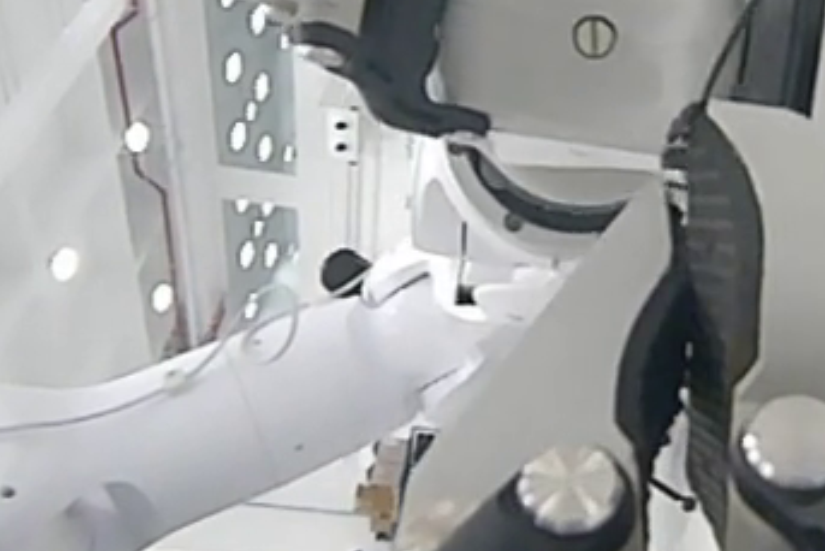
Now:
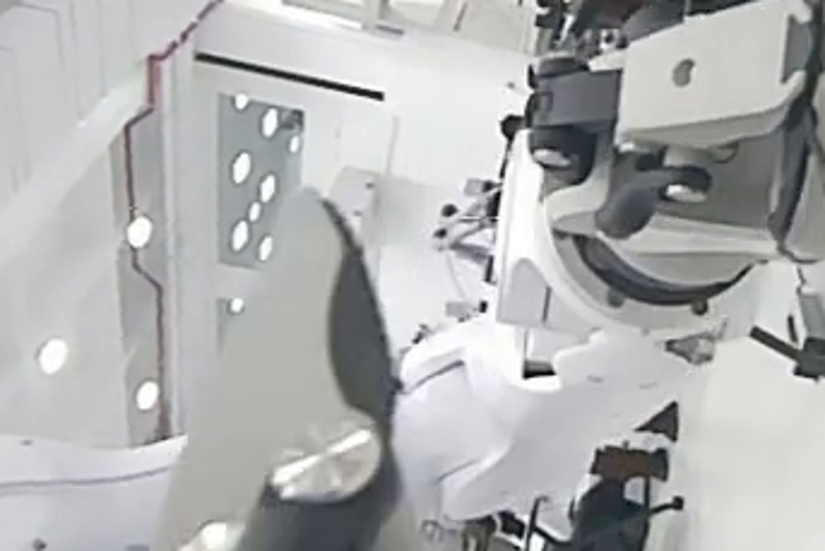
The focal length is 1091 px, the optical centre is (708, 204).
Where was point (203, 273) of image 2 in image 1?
[205, 175]
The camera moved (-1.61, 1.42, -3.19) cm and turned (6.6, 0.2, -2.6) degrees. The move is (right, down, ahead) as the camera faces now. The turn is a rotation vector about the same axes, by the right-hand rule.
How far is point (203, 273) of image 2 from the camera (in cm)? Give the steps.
Same point in image 1: (205, 175)
Lens distortion: too large to triangulate
Depth by eye ≈ 589.4 cm
